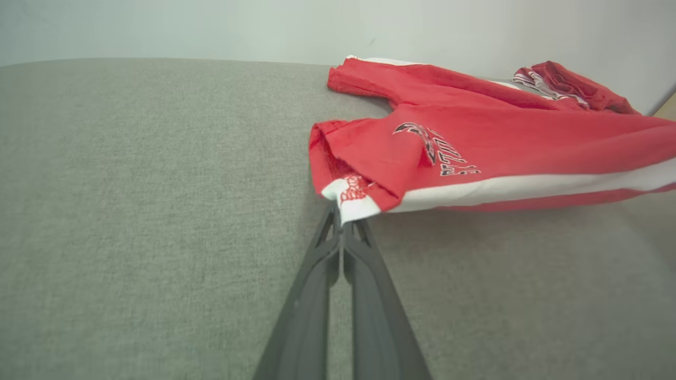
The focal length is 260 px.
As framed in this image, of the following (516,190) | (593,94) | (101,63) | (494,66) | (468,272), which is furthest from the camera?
(494,66)

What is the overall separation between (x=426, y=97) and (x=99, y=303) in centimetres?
30.7

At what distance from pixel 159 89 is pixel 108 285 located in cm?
21.2

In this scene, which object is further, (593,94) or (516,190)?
(593,94)

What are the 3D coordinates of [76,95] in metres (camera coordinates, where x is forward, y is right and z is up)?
(0.234, -0.255, 0.103)

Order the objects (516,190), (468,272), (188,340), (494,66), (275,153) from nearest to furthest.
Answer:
(188,340) → (516,190) → (468,272) → (275,153) → (494,66)

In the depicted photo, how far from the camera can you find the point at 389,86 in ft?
0.95

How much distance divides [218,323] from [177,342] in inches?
0.77

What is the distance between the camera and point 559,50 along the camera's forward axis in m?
0.67

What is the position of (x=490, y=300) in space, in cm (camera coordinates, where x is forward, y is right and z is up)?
(15.8, 9.6, -6.3)

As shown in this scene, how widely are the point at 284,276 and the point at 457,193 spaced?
10.3 centimetres

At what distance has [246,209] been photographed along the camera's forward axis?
167 mm

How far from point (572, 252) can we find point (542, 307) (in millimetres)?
67

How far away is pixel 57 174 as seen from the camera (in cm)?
16.4

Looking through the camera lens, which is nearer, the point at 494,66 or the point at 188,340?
the point at 188,340

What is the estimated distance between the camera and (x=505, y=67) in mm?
671

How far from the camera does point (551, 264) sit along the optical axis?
0.599 feet

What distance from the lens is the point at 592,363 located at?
0.481 ft

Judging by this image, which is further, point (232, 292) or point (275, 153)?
point (275, 153)

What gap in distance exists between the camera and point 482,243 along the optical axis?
18.3 cm

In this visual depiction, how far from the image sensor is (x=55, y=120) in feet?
0.67

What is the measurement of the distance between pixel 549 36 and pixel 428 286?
2.774 ft

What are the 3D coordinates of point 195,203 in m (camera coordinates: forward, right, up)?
(0.164, -0.092, -0.002)
